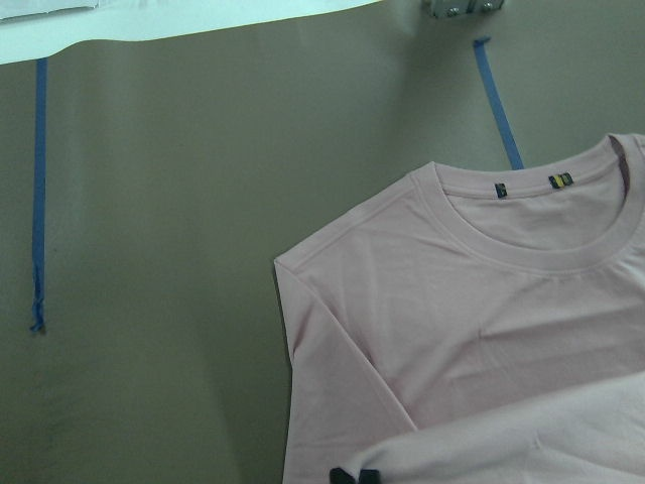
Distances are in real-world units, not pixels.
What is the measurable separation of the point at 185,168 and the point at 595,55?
1.253 ft

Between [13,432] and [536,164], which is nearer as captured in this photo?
[13,432]

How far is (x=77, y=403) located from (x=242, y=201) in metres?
0.19

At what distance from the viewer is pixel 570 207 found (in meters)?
0.38

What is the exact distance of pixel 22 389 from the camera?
0.34 metres

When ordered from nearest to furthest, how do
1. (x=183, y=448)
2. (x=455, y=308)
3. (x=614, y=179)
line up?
1. (x=183, y=448)
2. (x=455, y=308)
3. (x=614, y=179)

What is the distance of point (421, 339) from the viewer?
1.149 ft

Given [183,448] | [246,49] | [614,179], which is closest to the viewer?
[183,448]

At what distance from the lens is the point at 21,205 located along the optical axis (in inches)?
15.27

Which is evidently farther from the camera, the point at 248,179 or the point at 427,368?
the point at 248,179

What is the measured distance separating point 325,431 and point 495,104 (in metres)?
0.31

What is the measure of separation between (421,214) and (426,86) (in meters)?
0.12

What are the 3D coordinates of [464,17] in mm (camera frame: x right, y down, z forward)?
(133, -214, 441)

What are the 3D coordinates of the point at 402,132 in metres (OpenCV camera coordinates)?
(0.069, -0.097, 0.404)

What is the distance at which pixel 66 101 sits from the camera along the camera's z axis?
0.42 metres

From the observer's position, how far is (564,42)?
432mm

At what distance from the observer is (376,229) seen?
37.8 cm

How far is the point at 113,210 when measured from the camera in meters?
0.39

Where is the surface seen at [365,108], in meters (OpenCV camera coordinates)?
(0.037, -0.120, 0.412)

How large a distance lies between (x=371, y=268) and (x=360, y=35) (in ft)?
0.74

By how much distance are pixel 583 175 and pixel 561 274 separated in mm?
91

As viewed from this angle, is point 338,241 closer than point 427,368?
No

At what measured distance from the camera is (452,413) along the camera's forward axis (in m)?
0.33
